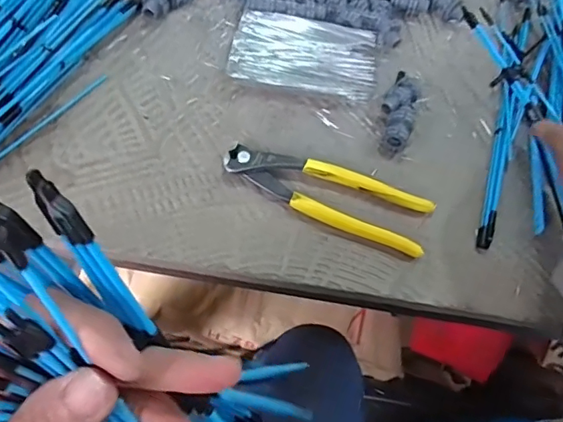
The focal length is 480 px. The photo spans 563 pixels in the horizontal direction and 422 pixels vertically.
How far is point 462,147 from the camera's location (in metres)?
0.42

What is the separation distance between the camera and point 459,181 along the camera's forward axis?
409mm

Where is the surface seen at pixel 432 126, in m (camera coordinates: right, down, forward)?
(0.133, -0.075, 0.432)

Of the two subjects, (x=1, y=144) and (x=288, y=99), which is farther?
(x=288, y=99)

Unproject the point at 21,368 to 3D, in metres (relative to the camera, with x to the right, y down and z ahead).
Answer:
(-0.085, 0.052, 0.156)

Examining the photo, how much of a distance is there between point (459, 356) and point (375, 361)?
21.6 cm

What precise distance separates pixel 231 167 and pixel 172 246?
76mm

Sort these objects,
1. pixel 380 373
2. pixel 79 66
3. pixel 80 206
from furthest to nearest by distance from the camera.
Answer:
pixel 380 373
pixel 79 66
pixel 80 206

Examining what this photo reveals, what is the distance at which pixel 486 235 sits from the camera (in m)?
0.38

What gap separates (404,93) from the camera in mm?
422

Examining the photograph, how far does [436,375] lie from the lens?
0.94 metres

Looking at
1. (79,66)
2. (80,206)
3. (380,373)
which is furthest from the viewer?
(380,373)

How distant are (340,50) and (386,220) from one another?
0.17 metres

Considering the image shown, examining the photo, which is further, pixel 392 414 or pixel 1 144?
pixel 392 414

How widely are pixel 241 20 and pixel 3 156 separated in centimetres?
23.6

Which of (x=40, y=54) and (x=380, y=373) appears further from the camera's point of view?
(x=380, y=373)

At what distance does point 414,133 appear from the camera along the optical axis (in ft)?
1.40

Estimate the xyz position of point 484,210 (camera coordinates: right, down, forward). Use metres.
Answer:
(0.162, 0.000, 0.390)

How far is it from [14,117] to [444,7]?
406 mm

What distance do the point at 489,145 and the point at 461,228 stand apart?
0.09 meters

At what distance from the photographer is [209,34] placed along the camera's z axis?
448 mm

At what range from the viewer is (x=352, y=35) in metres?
0.45

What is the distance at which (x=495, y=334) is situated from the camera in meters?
0.69
